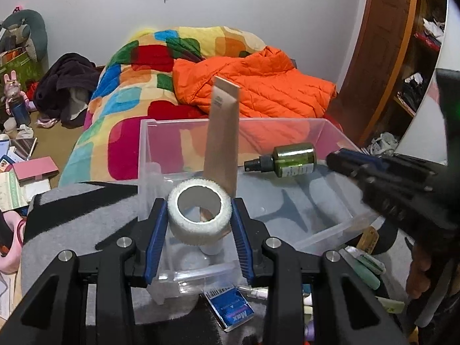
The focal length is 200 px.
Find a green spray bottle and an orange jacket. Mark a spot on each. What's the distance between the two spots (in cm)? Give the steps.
Green spray bottle: at (286, 160), depth ≈ 23.8 cm
Orange jacket: at (260, 85), depth ≈ 51.5 cm
Offset across the image ≈ 20.1 cm
Depth offset = 51.5 − 23.8 = 27.7 cm
Straight-line distance = √(offset across the image² + depth offset²) = √(20.1² + 27.7²) = 34.2 cm
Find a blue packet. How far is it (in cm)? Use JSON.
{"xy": [230, 306], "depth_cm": 13.0}
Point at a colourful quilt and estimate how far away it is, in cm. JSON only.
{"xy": [134, 98], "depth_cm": 54.8}
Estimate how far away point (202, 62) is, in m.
0.589
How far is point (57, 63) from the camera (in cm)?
70.3
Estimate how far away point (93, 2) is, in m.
1.065
